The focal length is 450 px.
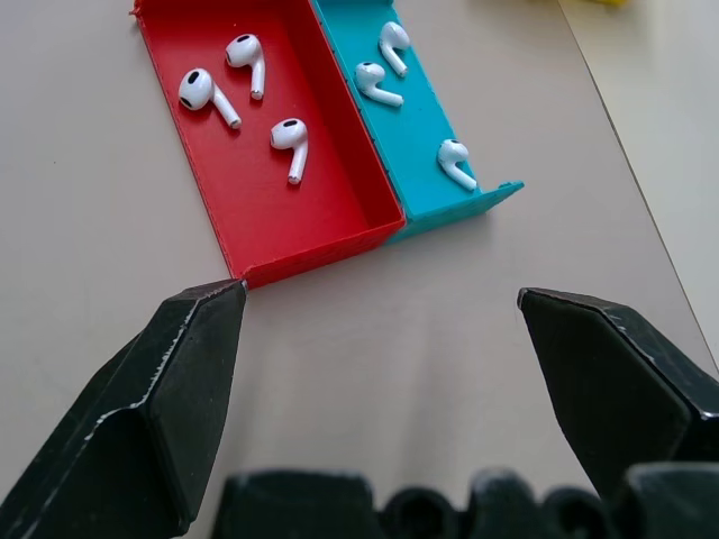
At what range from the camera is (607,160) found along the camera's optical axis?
0.294 metres

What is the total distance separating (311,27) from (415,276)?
0.422 feet

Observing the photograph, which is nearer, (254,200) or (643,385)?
(643,385)

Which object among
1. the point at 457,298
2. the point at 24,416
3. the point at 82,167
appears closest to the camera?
the point at 24,416

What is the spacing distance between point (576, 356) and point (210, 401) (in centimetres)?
6.5

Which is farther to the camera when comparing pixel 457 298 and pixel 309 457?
pixel 457 298

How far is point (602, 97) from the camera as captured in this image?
314 millimetres

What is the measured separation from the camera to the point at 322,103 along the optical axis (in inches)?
8.58

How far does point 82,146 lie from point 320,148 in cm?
10.2

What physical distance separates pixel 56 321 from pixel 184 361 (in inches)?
4.86

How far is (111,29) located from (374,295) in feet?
0.560

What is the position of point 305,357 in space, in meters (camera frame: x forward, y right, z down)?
(0.183, -0.020, 0.036)

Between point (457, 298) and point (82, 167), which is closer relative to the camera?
point (82, 167)

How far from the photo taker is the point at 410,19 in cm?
26.9

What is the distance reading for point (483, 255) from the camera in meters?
0.230

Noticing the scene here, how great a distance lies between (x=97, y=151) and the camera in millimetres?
182

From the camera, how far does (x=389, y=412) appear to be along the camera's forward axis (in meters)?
0.187

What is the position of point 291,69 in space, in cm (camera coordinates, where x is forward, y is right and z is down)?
(22.5, -3.2, -10.1)

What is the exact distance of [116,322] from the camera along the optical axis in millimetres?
165

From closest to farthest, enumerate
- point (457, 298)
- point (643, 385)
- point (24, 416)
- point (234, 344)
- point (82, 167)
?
point (643, 385) < point (234, 344) < point (24, 416) < point (82, 167) < point (457, 298)

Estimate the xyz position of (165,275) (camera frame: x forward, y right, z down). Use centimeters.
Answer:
(17.6, -7.5, 0.3)

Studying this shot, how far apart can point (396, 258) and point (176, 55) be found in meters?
0.140

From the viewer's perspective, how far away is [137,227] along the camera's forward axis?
0.586ft
